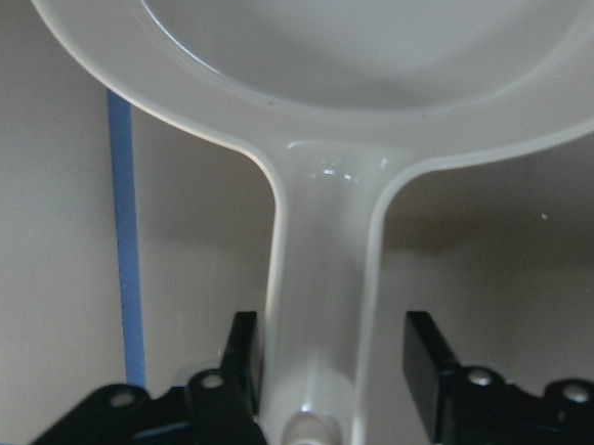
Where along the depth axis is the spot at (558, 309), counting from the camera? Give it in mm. Depth: 195 millimetres.
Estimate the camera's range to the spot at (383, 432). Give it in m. The spot at (383, 432) sits about 0.207 metres away.
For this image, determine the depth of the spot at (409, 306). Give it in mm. That's 199 millimetres.
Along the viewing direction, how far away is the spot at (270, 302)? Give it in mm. Around 151 millimetres.
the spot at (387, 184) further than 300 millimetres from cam No.
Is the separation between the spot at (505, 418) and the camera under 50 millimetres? No.
